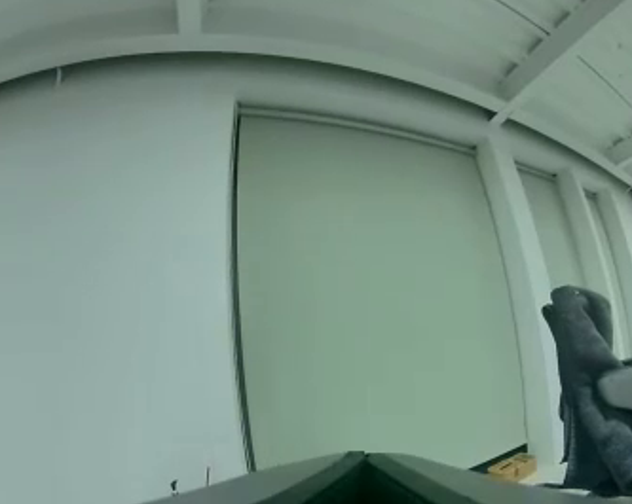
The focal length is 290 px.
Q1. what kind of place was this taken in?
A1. It looks like an indoor room with plain white walls and a ceiling with exposed beams.

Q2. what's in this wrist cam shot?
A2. A wide-angle view looking up at a white wall with tall pale window-like panels under a beamed white ceiling, with a dark grey fabric-like object at the right edge.

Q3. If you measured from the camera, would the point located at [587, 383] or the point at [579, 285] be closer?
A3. The point located at [587, 383]

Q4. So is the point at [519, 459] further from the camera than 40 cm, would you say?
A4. Yes

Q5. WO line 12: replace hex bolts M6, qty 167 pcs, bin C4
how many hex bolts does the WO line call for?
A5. It calls for 167 pcs.

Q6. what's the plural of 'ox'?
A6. oxen

